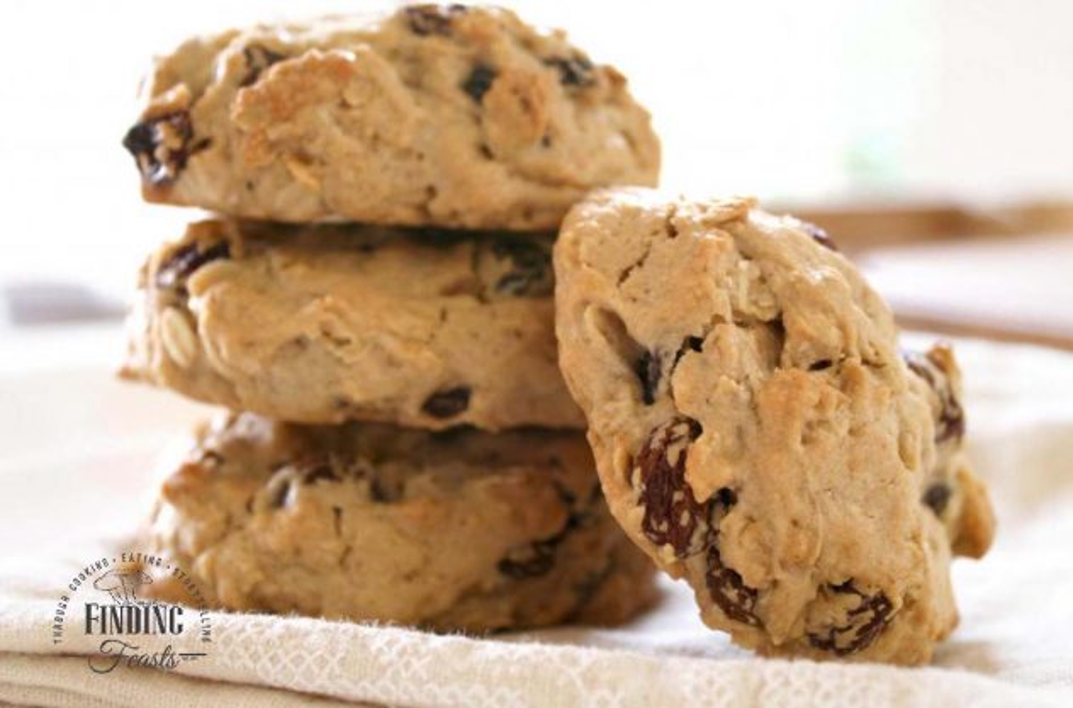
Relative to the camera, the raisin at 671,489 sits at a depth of 9.7 in.
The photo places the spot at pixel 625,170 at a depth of 11.5 in.
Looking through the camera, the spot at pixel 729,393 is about 9.7 in away.
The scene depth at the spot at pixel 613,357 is 10.0 in.
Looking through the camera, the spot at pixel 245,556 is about 11.2 in away.
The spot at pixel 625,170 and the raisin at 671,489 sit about 2.4 in from each other.
